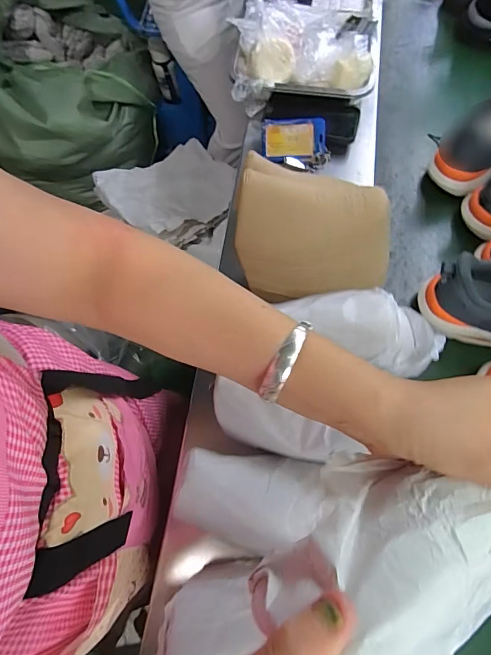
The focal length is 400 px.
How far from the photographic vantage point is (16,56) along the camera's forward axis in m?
1.445

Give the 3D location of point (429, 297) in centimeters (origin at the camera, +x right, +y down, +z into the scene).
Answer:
(27.7, -4.3, 58.2)

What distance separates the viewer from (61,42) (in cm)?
144.2

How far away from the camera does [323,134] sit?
68.8 cm

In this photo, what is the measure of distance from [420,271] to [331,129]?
0.325 metres

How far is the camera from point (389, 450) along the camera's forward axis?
0.224m

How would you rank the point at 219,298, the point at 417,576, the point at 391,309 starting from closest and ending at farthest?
1. the point at 417,576
2. the point at 219,298
3. the point at 391,309

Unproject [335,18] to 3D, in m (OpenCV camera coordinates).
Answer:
(0.170, -0.557, 0.739)

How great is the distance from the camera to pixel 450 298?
0.533m

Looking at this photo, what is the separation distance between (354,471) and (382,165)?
63.5 centimetres

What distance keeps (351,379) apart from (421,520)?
0.081 meters

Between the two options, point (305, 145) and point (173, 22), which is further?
point (173, 22)

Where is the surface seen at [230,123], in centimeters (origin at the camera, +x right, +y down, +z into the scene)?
(-3.4, -57.6, 116.7)

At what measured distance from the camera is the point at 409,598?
17.1 centimetres

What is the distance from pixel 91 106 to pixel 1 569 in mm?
1278

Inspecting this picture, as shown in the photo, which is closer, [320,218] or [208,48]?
[320,218]

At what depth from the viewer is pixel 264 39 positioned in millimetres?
692

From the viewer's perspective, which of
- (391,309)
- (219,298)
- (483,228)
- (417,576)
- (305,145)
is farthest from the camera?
(305,145)

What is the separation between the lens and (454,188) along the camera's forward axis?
0.669 meters

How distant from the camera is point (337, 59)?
0.701 metres

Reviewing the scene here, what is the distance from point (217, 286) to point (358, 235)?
0.287 m

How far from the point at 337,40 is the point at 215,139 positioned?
1.869 ft

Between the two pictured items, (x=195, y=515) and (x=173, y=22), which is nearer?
(x=195, y=515)
